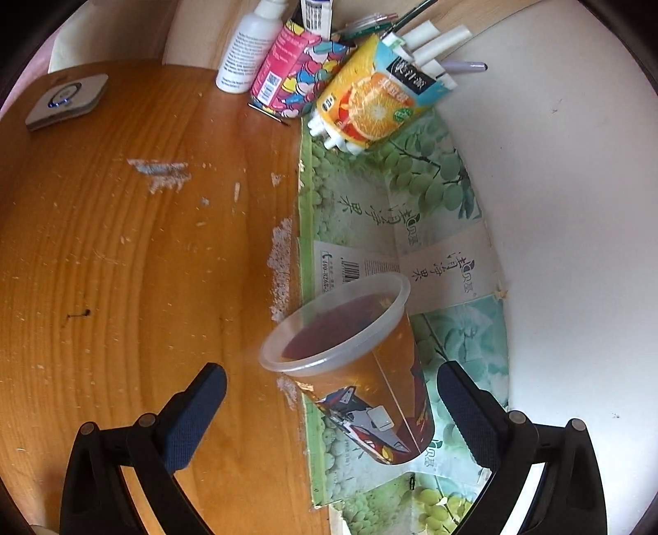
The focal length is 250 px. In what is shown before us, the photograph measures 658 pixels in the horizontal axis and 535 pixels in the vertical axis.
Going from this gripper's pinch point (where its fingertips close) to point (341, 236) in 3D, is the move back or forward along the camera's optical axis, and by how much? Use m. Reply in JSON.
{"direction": "forward", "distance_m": 0.064}

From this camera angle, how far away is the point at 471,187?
0.551ft

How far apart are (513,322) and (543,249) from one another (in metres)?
0.052

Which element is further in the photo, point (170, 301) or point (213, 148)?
point (213, 148)

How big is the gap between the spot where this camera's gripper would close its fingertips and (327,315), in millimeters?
37

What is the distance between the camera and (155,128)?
0.418ft

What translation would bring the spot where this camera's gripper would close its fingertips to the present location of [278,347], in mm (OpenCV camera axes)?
(-32, -4, 10)

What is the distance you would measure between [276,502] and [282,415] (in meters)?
0.062

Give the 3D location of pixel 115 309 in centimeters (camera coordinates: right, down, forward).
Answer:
(-11.5, 1.0, 9.8)

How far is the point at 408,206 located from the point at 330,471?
22.8cm

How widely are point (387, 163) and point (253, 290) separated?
20.2 cm

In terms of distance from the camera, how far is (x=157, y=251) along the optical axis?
119 millimetres

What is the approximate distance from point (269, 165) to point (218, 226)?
0.068 metres

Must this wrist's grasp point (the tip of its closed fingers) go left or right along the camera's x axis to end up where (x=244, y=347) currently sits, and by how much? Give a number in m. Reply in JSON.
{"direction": "left", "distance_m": 0.051}

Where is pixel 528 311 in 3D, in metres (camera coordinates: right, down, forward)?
(0.126, 0.014, 0.128)

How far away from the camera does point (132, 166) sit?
0.115m

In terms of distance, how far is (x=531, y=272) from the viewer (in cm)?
12.8

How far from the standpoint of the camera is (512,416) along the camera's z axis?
62 mm

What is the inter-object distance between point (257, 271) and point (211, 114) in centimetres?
14.5

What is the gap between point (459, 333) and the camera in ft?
0.563

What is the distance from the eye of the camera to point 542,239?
12.1 cm

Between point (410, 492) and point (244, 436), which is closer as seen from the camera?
point (244, 436)

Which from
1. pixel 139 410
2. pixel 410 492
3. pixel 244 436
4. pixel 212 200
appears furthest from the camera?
pixel 410 492

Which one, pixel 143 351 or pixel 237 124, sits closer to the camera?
pixel 143 351

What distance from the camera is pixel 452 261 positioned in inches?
7.15

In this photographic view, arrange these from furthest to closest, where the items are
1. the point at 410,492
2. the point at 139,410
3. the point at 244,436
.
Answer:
the point at 410,492 → the point at 244,436 → the point at 139,410

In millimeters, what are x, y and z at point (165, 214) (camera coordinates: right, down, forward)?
(-101, -46, 125)
